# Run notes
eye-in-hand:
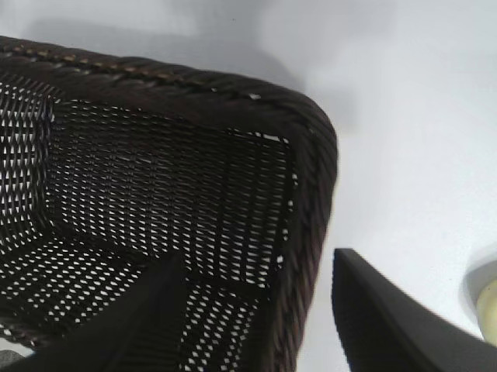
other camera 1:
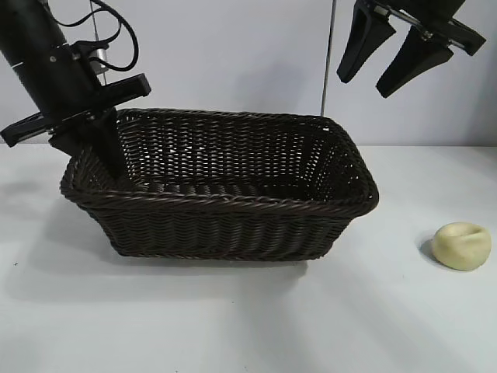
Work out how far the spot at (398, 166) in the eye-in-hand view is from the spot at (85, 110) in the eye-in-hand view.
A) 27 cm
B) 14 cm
A)
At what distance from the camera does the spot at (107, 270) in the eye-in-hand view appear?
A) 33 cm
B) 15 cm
A)
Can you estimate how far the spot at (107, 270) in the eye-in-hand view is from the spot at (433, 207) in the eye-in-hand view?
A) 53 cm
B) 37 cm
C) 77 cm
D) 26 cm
D)
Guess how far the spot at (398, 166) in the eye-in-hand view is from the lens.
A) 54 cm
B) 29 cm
B)
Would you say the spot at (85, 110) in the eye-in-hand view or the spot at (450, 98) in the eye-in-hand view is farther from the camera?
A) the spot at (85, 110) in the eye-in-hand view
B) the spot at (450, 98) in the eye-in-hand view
A)
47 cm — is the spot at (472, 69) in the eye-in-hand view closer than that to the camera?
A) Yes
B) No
A)
